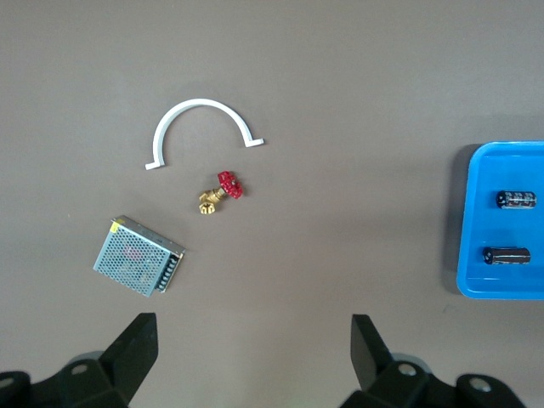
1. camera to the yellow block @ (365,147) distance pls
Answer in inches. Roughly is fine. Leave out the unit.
no yellow block in this image
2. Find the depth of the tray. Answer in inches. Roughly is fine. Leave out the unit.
23
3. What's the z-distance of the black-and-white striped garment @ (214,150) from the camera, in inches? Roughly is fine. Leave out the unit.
not in the image
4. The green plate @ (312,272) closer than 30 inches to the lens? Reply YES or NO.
green plate not visible
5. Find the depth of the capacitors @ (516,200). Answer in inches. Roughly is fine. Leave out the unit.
21
